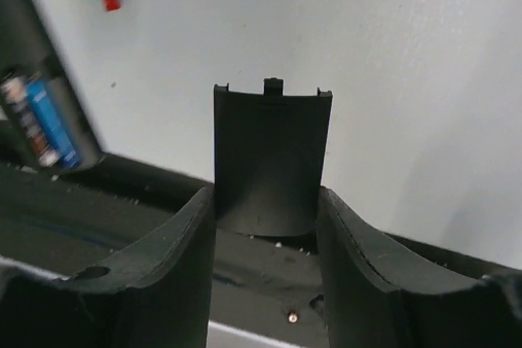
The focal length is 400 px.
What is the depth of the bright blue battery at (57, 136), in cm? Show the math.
Physical size ≈ 4.3 cm
Edges: (31, 82), (73, 167)
Apparent size = √((73 - 31)² + (167 - 82)²) = 95 px
Depth = focal length × physical size / apparent size = 400 × 4.3 / 95 = 18.1 cm
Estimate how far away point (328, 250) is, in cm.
11.0
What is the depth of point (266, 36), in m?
0.283
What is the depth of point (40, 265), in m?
0.412
